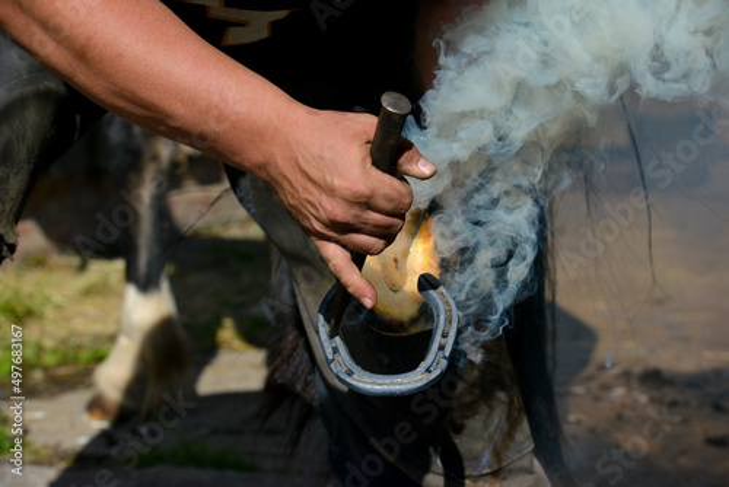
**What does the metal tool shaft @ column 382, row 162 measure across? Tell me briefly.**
Approximately 0.020 m.

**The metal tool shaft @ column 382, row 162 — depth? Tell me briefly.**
That's 1.143 m.

